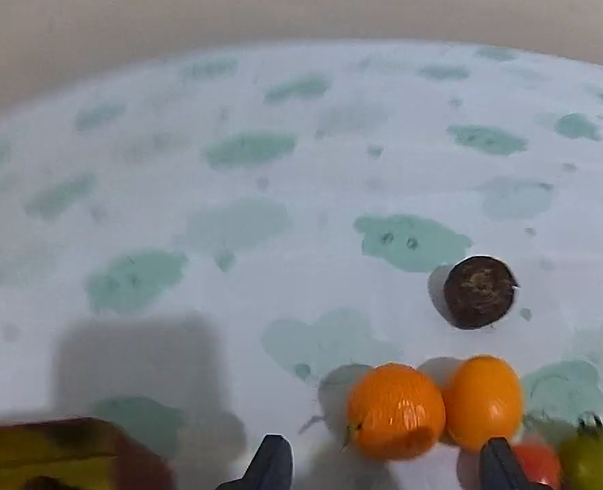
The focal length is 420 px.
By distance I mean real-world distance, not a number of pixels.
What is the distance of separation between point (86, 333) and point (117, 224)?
0.083m

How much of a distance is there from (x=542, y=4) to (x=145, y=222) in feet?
2.421

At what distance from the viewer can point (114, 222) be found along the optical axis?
27.0 centimetres

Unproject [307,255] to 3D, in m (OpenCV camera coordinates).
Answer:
(0.003, 0.006, 0.235)

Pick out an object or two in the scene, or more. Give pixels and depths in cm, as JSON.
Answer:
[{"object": "dark passion fruit", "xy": [479, 291], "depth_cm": 18.8}, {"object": "green tomato", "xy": [595, 461], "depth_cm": 11.6}, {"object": "red tomato", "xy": [539, 467], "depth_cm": 12.3}]

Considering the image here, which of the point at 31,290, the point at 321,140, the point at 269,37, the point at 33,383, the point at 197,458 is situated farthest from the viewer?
the point at 269,37

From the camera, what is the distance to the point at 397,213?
0.254 m

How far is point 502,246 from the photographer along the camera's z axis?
233mm

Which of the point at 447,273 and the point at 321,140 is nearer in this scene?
the point at 447,273

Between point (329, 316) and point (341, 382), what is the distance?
0.120 ft

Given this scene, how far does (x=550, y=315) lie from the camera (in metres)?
0.198

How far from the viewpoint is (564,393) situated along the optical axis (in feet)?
0.546

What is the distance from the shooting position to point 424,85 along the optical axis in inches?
14.96

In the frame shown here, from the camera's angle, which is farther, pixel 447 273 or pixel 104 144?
pixel 104 144

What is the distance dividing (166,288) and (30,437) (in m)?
0.113

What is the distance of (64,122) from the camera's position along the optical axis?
1.296ft

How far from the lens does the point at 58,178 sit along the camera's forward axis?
31.9cm

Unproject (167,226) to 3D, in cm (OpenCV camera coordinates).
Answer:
(-8.7, -1.5, 26.1)
